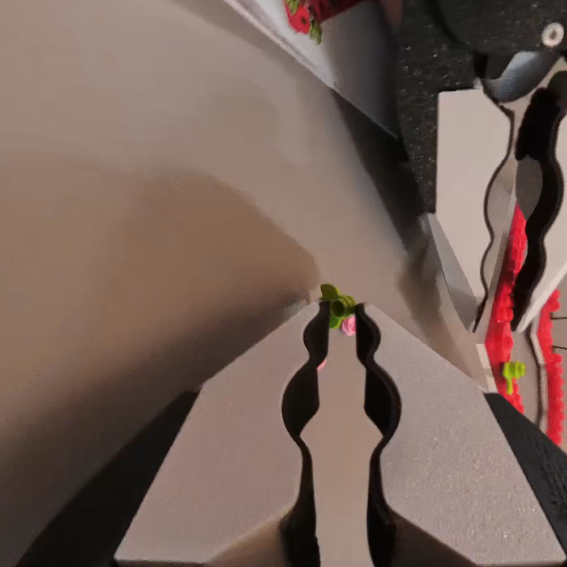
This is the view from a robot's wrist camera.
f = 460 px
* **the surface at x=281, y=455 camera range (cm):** 8
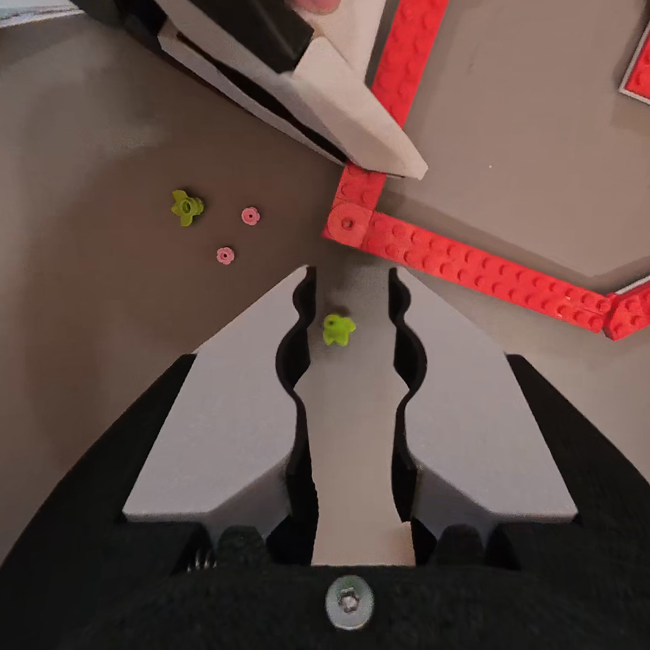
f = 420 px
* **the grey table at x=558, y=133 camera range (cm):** 17
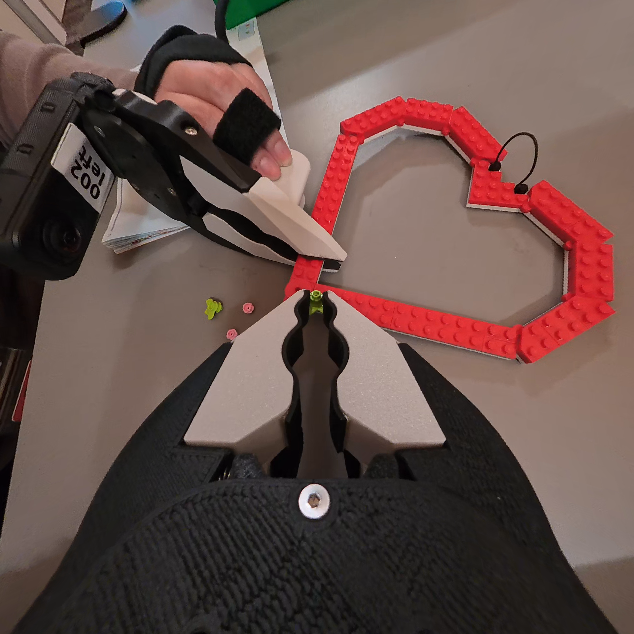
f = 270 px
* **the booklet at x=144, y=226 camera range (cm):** 23
